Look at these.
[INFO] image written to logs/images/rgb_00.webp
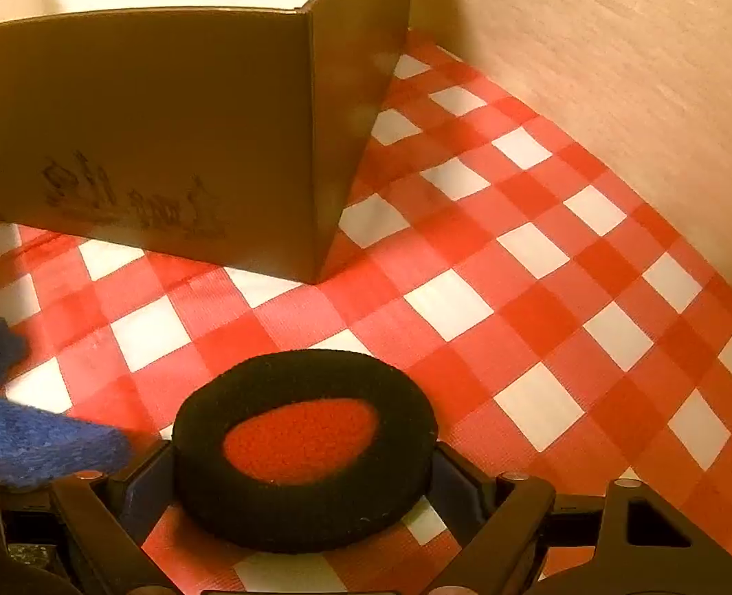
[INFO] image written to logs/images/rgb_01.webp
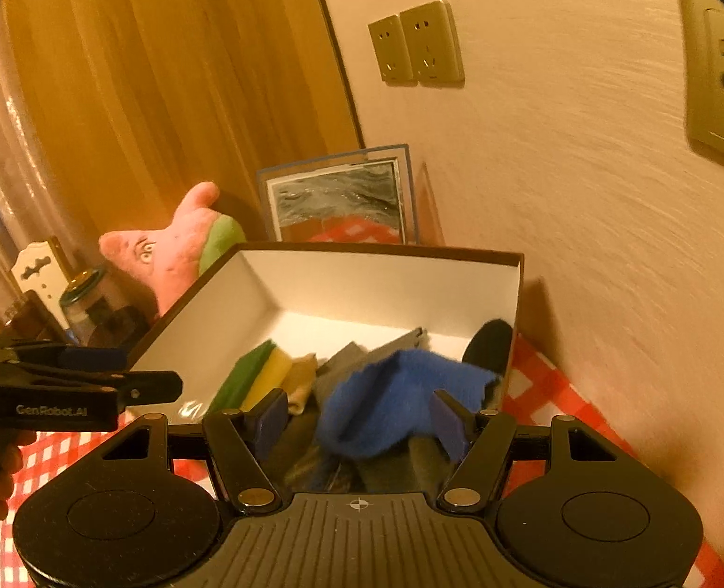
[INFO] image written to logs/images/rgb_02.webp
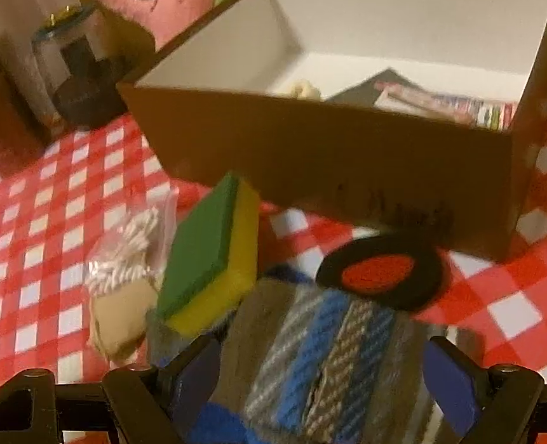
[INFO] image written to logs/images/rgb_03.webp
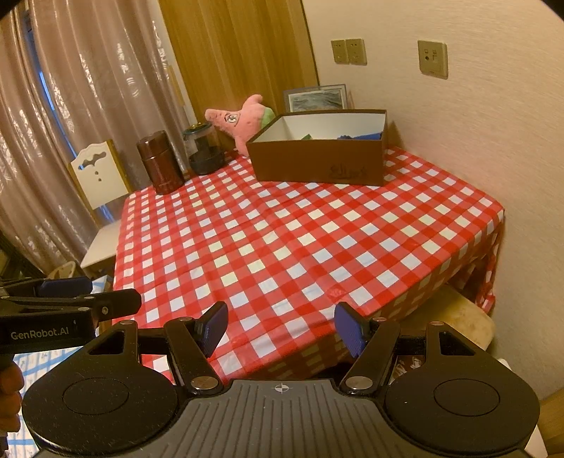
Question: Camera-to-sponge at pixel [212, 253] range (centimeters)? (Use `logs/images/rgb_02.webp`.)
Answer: approx. 29.6 cm

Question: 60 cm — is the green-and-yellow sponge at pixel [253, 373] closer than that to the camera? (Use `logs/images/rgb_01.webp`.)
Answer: yes

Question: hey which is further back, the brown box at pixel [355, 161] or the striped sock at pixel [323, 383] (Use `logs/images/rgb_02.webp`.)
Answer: the brown box

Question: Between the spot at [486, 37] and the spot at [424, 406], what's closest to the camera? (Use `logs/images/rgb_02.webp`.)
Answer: the spot at [424, 406]

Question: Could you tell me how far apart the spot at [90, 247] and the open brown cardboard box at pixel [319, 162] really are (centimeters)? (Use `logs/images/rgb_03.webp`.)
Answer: approx. 150.2 cm

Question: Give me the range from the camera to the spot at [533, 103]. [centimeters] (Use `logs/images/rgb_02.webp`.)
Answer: approx. 26.4 cm

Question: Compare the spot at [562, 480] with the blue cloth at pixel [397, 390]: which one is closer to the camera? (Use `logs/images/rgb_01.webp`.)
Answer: the spot at [562, 480]

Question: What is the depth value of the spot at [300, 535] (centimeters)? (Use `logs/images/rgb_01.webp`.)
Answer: approx. 4.6 cm

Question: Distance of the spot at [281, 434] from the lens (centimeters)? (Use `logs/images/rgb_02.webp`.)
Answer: approx. 23.6 cm

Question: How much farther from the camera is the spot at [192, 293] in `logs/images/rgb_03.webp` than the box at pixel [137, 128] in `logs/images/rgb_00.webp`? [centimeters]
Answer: 30.2 cm

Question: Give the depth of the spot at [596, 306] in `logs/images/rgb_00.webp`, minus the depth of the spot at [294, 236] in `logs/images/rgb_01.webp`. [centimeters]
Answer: -27.0 cm

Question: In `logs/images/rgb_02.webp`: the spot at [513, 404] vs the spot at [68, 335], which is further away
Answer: the spot at [68, 335]

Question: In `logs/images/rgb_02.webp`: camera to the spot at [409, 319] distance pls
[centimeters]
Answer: approx. 26.8 cm

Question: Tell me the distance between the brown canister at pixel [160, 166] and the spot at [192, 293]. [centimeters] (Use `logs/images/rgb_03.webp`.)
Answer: approx. 48.8 cm

